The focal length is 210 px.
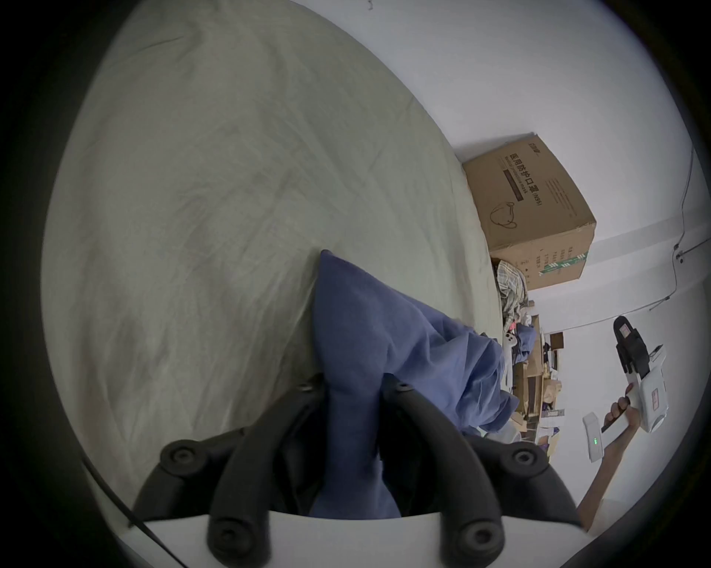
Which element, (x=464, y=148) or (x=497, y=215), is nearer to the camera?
(x=497, y=215)

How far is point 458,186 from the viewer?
20.81 inches

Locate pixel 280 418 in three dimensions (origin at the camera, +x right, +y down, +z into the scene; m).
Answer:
(-0.027, 0.047, 0.061)

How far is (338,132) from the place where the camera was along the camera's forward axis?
0.15 metres

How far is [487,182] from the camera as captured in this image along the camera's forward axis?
803mm

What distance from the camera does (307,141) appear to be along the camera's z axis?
12.4 centimetres

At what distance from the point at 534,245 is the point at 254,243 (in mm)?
904

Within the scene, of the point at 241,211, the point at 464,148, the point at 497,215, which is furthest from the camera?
the point at 464,148

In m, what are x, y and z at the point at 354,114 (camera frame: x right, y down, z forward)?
(-0.001, -0.191, 0.185)

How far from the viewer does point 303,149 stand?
0.12m

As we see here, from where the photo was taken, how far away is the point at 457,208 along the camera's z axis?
1.402 ft

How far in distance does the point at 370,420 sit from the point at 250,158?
0.14 m

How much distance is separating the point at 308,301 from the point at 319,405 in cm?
5.0

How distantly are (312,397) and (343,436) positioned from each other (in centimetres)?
2.4

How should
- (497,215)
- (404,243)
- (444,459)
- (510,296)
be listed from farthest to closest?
(497,215), (510,296), (404,243), (444,459)

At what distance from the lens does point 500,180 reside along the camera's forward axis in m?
0.75

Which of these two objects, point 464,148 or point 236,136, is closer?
point 236,136

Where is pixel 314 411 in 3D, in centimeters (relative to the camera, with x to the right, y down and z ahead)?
(-1.7, 5.1, 7.4)

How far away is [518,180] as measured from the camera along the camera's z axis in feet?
2.23

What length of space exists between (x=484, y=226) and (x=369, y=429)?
0.92m

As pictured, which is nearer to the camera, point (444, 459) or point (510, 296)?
point (444, 459)

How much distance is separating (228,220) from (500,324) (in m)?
0.79

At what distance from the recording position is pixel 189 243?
0.205 ft
